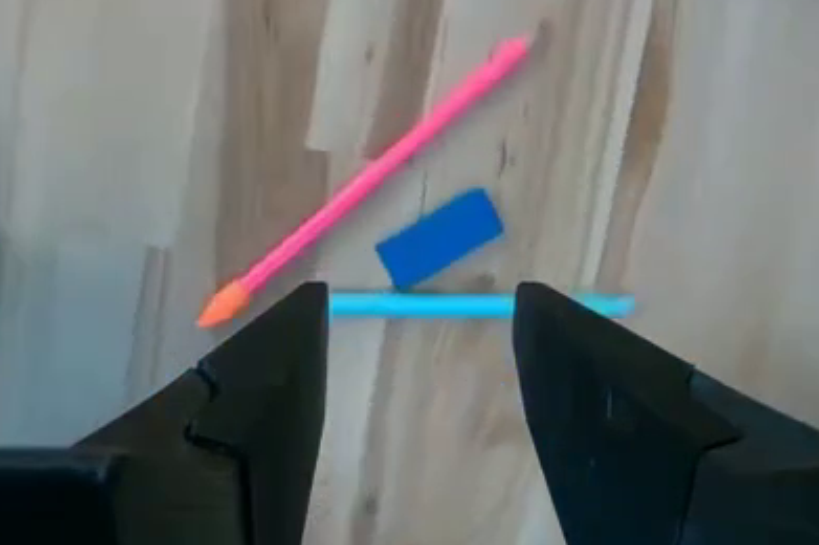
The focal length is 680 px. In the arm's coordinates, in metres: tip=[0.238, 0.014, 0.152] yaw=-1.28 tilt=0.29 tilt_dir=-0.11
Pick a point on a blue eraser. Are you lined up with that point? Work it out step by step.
Blue eraser: pixel (443, 237)
Spot straight below the gripper: (350, 211)
Error right in the image ≈ 0.038 m
Error up in the image ≈ -0.011 m
Image right, in the arm's axes = (cos(yaw), sin(yaw)) = (cos(-1.28), sin(-1.28)) = (0.287, -0.958)
Image up, in the arm's axes = (-sin(yaw), cos(yaw)) = (0.958, 0.287)
Move = error right × image right + error up × image up = 0.038 × (0.287, -0.958) + (-0.011) × (0.958, 0.287) = (0.000, -0.040) m
Target = tip + move = (0.238, 0.014) + (0.000, -0.040) = (0.238, -0.026) m
Distance to move = √(0.000² + (-0.040)²) = 0.040 m
Lined up (within 0.02 m)? 0.040 ≥ 0.02, so no
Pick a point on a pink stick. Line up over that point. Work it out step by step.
Pink stick: pixel (367, 191)
Spot straight below the gripper: (350, 211)
Error right in the image ≈ 0.007 m
Error up in the image ≈ 0.008 m
Image right, in the arm's axes = (cos(yaw), sin(yaw)) = (cos(-1.28), sin(-1.28)) = (0.287, -0.958)
Image up, in the arm's axes = (-sin(yaw), cos(yaw)) = (0.958, 0.287)
Move = error right × image right + error up × image up = 0.007 × (0.287, -0.958) + 0.008 × (0.958, 0.287) = (0.010, -0.004) m
Target = tip + move = (0.238, 0.014) + (0.010, -0.004) = (0.248, 0.010) m
Distance to move = √(0.010² + (-0.004)²) = 0.011 m
Lined up before the move (within 0.02 m)? 0.011 < 0.02, so yes
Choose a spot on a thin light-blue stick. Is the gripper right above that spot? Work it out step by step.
Thin light-blue stick: pixel (476, 304)
Spot straight below the gripper: (350, 211)
Error right in the image ≈ 0.053 m
Error up in the image ≈ -0.040 m
Image right, in the arm's axes = (cos(yaw), sin(yaw)) = (cos(-1.28), sin(-1.28)) = (0.287, -0.958)
Image up, in the arm's axes = (-sin(yaw), cos(yaw)) = (0.958, 0.287)
Move = error right × image right + error up × image up = 0.053 × (0.287, -0.958) + (-0.040) × (0.958, 0.287) = (-0.023, -0.062) m
Target = tip + move = (0.238, 0.014) + (-0.023, -0.062) = (0.215, -0.048) m
Distance to move = √((-0.023)² + (-0.062)²) = 0.066 m
Lined up (within 0.02 m)? 0.066 ≥ 0.02, so no
